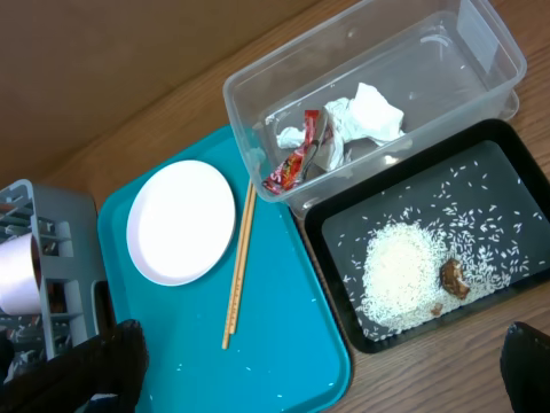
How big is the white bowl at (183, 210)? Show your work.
Real size ≈ 18.6 cm
Opposite edges: (180, 162), (180, 283)
Size in the image = 283 − 162 = 121 px
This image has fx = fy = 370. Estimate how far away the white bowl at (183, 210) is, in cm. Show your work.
Distance = focal length × real size ÷ size in the image = 370 × 18.6 ÷ 121 = 56.9 cm
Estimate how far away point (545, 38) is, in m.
0.473
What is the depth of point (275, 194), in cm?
43.8
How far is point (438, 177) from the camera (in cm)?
46.7
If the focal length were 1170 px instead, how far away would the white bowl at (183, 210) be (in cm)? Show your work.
Distance = focal length × real size ÷ size in the image = 1170 × 18.6 ÷ 121 = 179.9 cm
